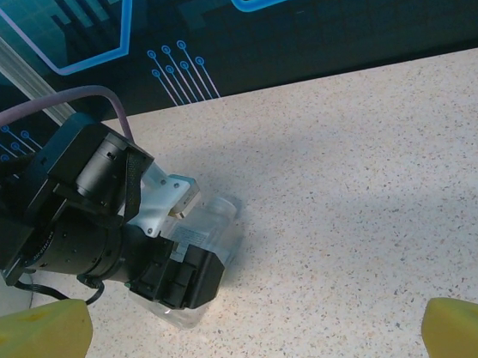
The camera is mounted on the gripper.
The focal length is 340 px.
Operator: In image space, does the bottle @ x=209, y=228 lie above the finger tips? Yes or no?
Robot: Yes.
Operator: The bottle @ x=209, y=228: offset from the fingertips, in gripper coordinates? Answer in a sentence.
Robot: Measured from the fingertips in the tool frame, the bottle @ x=209, y=228 lies 0.05 metres left, 0.16 metres down and 0.29 metres forward.
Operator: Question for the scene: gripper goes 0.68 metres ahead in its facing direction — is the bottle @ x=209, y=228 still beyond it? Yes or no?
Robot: no
